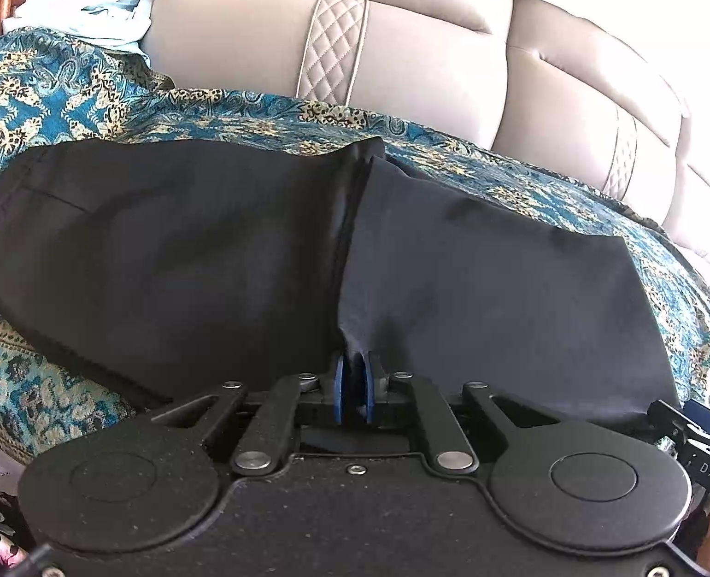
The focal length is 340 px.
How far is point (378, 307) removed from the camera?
179 millimetres

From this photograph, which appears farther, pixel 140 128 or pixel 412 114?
pixel 412 114

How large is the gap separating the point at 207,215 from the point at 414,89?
1.465ft

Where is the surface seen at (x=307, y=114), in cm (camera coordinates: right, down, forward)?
(-7.1, -25.8, 46.3)

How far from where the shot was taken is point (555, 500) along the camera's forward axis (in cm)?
4.4

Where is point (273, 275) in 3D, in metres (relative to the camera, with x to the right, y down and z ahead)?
(-0.044, -0.007, 0.183)

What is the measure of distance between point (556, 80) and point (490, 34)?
163 mm

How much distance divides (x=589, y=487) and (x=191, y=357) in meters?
0.155

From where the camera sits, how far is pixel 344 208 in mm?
216

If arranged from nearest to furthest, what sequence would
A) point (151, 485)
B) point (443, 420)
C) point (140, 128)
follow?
point (151, 485) < point (443, 420) < point (140, 128)

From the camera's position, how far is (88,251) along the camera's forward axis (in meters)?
0.164

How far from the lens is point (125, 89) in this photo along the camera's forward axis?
0.345 meters

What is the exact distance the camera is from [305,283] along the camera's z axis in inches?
7.08

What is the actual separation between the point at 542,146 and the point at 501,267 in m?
0.501

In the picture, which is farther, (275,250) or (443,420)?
(275,250)

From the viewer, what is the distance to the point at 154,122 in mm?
355

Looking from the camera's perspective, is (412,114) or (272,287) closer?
(272,287)

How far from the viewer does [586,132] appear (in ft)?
1.777

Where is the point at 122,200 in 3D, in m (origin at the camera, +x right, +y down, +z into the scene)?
(-0.162, -0.060, 0.195)

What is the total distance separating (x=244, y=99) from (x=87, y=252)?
37.3cm

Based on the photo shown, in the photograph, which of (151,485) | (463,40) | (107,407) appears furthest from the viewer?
(463,40)

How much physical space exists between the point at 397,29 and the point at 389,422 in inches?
22.98

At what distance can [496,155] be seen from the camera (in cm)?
53.8
